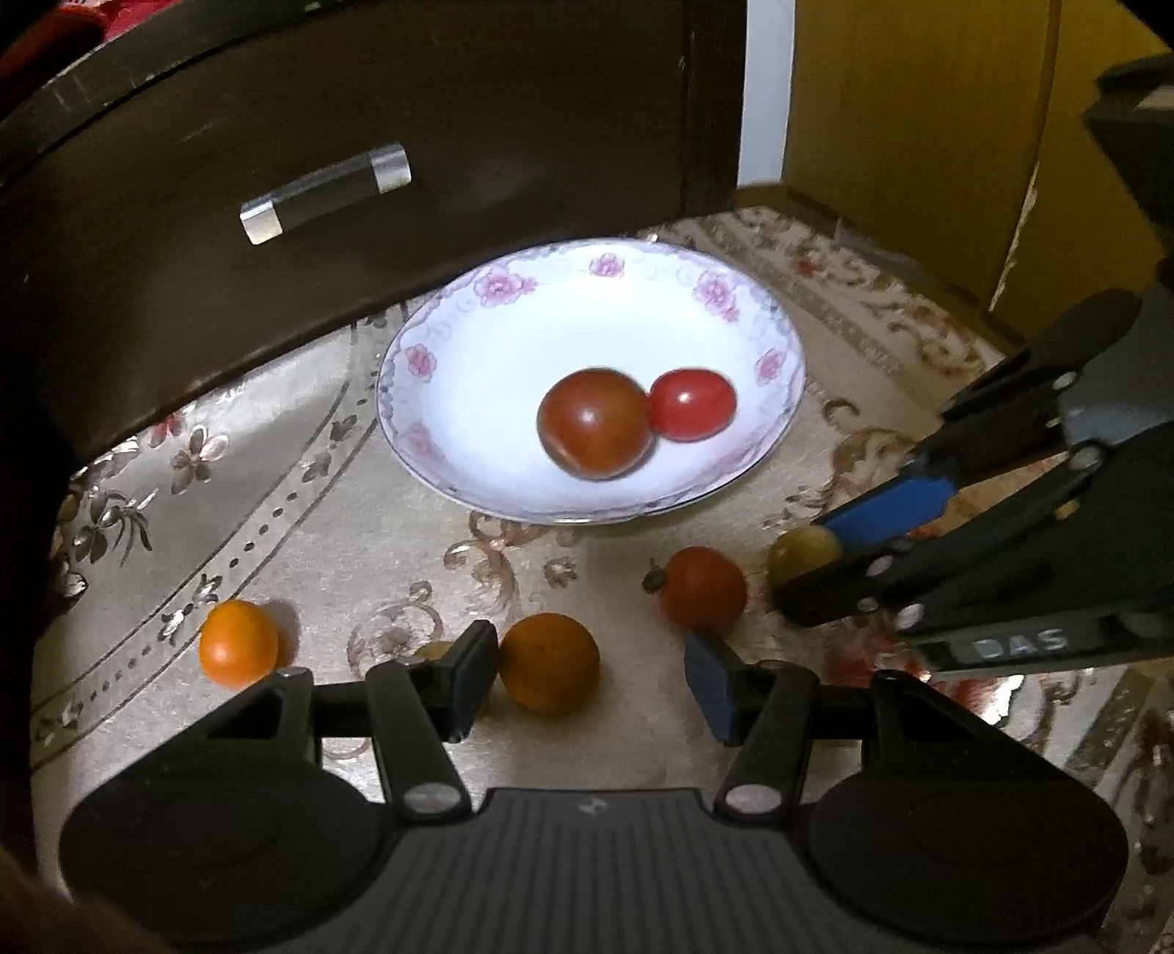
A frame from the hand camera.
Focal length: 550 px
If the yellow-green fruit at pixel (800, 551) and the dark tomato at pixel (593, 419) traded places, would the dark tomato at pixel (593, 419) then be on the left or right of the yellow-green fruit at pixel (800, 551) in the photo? right
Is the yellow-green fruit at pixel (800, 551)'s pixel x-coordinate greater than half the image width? yes
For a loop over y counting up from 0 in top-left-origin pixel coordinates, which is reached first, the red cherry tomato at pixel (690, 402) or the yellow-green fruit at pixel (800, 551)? the red cherry tomato
